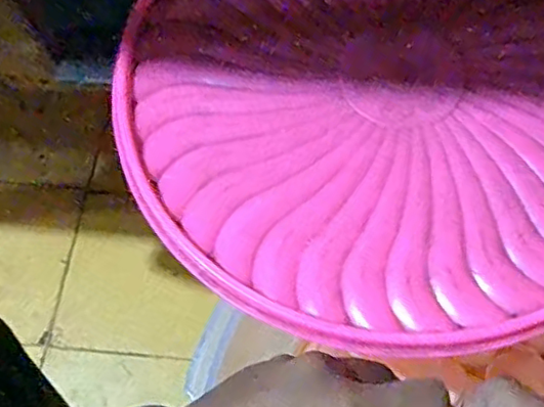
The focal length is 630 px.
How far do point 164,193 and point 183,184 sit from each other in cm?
1.2

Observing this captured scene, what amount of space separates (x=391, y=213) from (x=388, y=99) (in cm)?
7.5

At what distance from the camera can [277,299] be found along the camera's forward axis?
0.327 m

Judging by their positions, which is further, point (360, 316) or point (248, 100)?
point (248, 100)

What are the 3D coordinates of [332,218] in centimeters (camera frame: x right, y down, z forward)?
(3.4, 0.8, 34.7)

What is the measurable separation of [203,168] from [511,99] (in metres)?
0.185

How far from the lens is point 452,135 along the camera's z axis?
361 millimetres

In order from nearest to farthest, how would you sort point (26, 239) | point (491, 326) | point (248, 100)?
1. point (491, 326)
2. point (248, 100)
3. point (26, 239)

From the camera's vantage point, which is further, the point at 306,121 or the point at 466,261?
the point at 306,121

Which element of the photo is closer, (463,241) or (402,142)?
(463,241)

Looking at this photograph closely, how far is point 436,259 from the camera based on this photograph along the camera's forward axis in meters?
0.327

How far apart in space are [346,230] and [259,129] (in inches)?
3.32

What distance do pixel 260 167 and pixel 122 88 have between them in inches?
3.68

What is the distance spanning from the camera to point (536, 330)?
30.7 cm

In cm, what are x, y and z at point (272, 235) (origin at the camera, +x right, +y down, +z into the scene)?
(0.1, 1.8, 34.5)

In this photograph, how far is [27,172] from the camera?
0.837 m

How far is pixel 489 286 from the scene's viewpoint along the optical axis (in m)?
0.315

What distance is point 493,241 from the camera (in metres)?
0.327

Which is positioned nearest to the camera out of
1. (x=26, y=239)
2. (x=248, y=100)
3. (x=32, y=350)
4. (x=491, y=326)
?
(x=491, y=326)

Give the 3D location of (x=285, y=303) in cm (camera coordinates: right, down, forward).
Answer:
(0.7, 5.2, 32.5)

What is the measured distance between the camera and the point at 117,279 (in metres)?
0.766

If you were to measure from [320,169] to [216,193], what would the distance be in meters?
0.060

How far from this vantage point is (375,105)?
1.237 feet
